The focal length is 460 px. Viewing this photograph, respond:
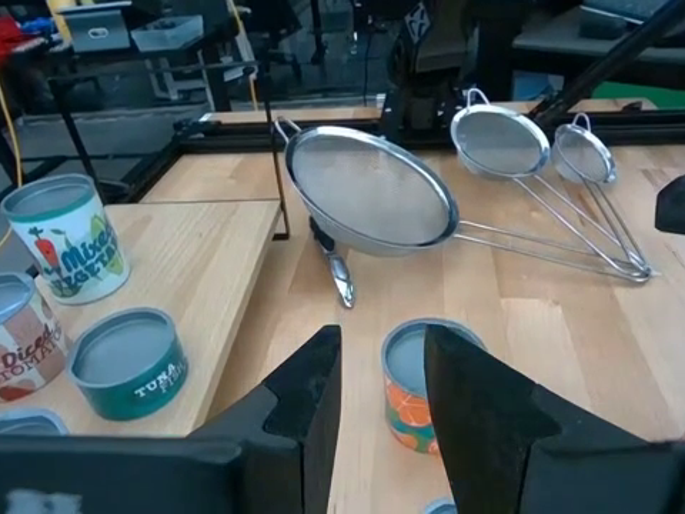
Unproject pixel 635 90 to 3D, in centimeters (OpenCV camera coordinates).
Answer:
(48.7, -27.6, 76.7)

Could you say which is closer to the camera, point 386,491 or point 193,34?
point 386,491

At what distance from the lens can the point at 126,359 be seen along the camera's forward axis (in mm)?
277

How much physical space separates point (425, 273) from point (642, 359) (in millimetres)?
181

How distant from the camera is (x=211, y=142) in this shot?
0.694 meters

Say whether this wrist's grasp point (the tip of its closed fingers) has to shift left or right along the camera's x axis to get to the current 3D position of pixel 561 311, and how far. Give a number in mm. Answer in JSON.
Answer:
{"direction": "right", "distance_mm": 170}

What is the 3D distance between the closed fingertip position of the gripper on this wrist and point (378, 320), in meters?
0.280

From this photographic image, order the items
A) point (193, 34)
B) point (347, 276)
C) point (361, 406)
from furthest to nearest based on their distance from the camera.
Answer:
point (193, 34) → point (347, 276) → point (361, 406)

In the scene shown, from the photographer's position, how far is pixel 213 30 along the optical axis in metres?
1.959

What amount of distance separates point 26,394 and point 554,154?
559 mm

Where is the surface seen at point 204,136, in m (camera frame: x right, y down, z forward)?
(-0.212, -0.185, 0.708)

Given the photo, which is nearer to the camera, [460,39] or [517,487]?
[517,487]

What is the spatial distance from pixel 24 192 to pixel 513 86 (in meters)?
0.857

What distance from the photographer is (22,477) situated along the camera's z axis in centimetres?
3.6

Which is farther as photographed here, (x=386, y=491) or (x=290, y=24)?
(x=290, y=24)

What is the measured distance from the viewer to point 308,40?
10.952ft

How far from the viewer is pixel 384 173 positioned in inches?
19.89

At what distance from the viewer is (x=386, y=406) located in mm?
299

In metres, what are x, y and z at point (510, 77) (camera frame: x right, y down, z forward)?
(0.326, -0.349, 0.903)

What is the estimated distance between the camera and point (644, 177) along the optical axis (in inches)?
21.30

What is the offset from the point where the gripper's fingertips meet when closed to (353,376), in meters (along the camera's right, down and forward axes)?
(-0.001, 0.068, 0.234)

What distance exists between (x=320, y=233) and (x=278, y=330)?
128 mm

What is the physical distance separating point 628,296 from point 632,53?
13.08 inches

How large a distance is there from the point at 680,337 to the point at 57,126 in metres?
3.852

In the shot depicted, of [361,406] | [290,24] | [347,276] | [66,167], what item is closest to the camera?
[361,406]

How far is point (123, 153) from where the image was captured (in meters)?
2.761

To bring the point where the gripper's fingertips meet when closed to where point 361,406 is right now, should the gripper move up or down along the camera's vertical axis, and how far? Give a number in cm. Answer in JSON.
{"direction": "down", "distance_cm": 8.4}
